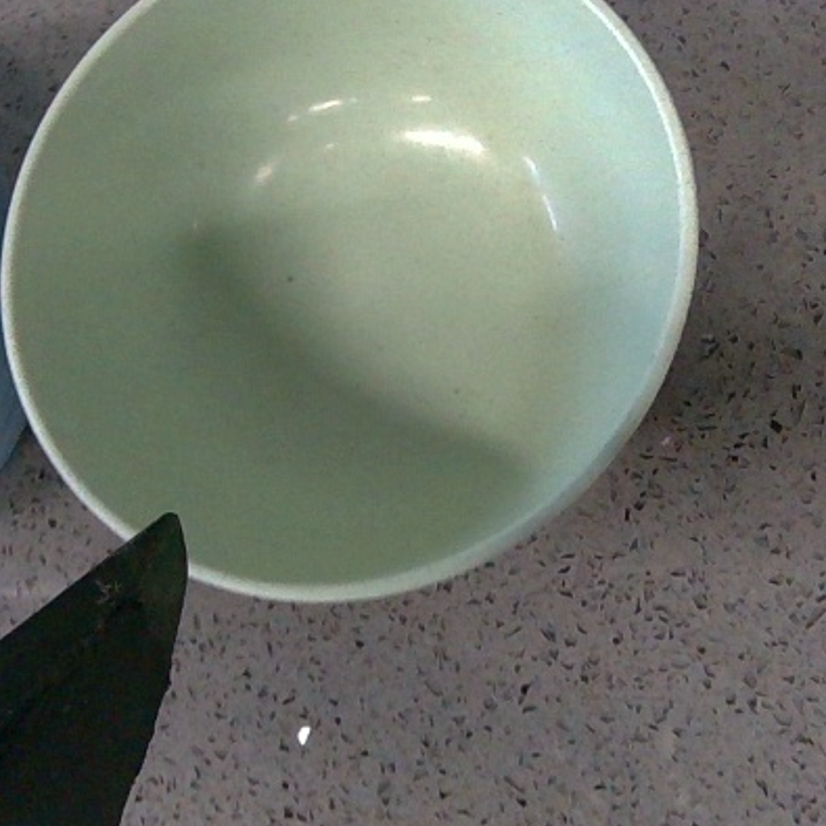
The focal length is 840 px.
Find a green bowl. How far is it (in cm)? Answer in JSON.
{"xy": [348, 262], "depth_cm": 20.8}
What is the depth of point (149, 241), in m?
0.189
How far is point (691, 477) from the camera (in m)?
0.186
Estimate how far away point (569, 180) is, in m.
0.188
